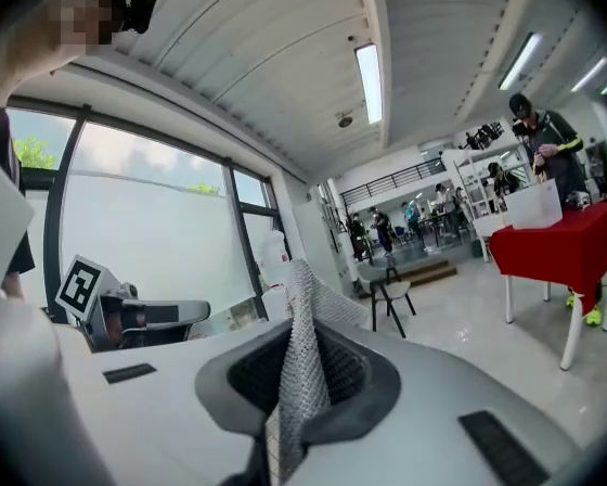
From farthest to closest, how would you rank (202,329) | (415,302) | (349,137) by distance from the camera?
(349,137) > (415,302) > (202,329)

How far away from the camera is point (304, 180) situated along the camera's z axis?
3.496m

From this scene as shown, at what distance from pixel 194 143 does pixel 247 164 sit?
85.3 cm

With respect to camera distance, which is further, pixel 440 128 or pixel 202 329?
pixel 440 128

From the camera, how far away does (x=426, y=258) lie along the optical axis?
2786 mm

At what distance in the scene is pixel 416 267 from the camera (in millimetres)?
2745

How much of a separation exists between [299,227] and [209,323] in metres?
1.789

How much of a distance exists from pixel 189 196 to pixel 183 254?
58.2 cm

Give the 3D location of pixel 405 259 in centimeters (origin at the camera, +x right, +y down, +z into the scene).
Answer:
(223.2, 37.5, 322.4)

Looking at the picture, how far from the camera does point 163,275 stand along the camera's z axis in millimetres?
1037

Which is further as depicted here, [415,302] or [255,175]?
[255,175]

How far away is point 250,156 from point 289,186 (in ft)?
3.030

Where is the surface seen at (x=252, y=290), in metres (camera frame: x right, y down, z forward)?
(-0.601, 0.552, 1.837)

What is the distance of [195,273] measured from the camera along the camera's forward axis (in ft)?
4.264

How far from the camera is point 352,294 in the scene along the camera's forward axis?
2729 millimetres

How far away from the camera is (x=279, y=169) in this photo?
264.5cm

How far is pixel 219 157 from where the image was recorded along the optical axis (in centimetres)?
182.8

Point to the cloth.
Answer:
[295, 361]
